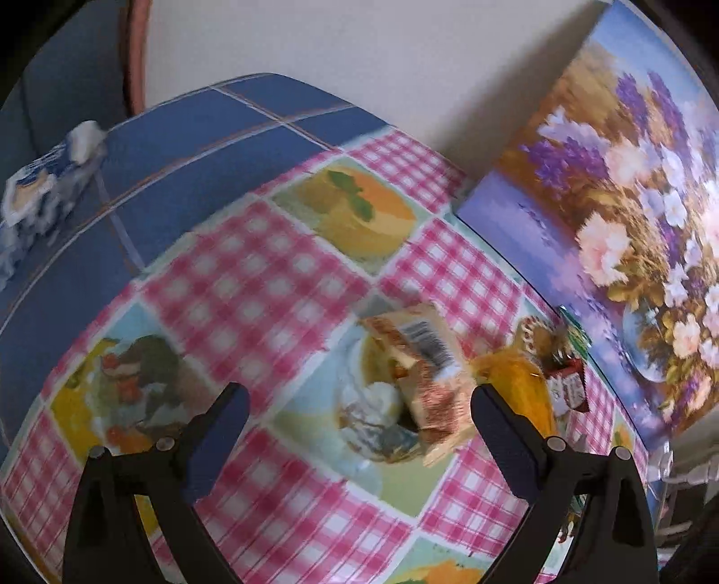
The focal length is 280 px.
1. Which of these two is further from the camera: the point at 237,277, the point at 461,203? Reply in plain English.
Seen from the camera, of the point at 237,277 and the point at 461,203 the further one is the point at 461,203.
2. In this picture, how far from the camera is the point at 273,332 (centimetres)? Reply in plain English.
The distance from the camera to the point at 273,332 comes out to 17.0 cm.
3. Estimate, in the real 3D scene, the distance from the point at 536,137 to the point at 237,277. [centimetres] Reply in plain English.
Straight-line distance, the point at 536,137 to the point at 237,277: 30.0 cm.
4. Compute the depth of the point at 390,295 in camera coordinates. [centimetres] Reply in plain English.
From the lens, the point at 390,295 is about 20.8 cm away.
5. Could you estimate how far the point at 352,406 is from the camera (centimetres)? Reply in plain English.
Relative to the camera, the point at 352,406 sits at a depth of 16.4 cm.
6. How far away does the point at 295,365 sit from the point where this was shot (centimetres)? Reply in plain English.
The point at 295,365 lies at roughly 16.5 cm from the camera.
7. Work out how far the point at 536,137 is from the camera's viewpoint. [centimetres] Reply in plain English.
Relative to the camera, the point at 536,137 sits at a depth of 19.1 cm.
